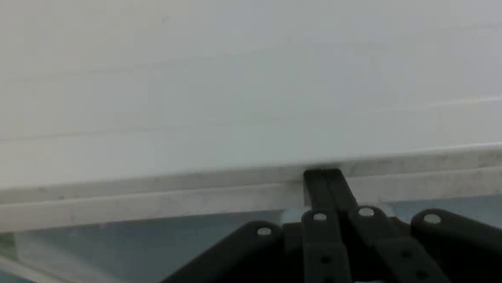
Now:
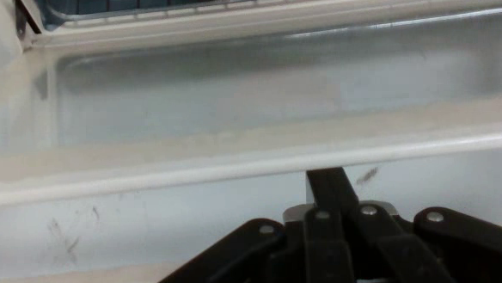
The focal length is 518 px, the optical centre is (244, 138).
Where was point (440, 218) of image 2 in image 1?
on the gripper
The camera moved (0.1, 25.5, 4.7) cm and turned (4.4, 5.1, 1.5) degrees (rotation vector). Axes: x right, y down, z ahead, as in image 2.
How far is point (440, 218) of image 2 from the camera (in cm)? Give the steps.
Same point in image 1: it moves with the camera, so can't triangulate
Depth by eye ≈ 14.3 cm
